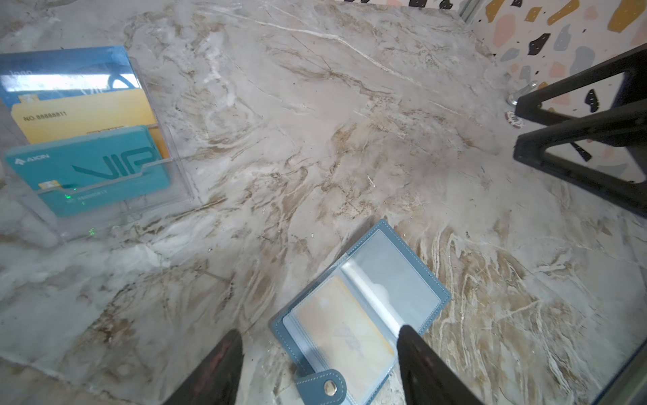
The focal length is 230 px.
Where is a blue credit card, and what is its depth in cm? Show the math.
Pixel: (84, 172)
Edge pixels: (81, 136), (94, 208)
Apparent size = sqrt((94 - 81)**2 + (208 - 136)**2) = 73 px
Actual size ~ 5.5 cm
Depth = focal length * actual size / apparent size = 230 * 5.5 / 73 = 17.3 cm
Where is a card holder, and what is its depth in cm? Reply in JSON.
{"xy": [378, 291], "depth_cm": 22.7}
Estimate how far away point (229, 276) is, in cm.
20.9
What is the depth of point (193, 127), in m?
0.262
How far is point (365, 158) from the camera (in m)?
0.310
